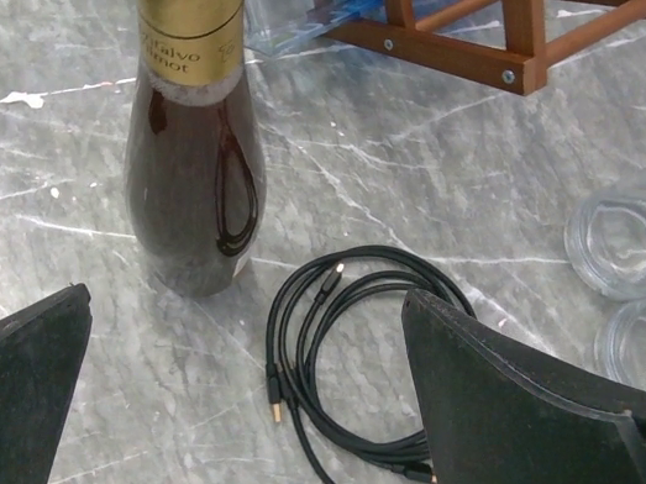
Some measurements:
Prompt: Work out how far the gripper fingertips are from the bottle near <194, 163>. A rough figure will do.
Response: 7 cm

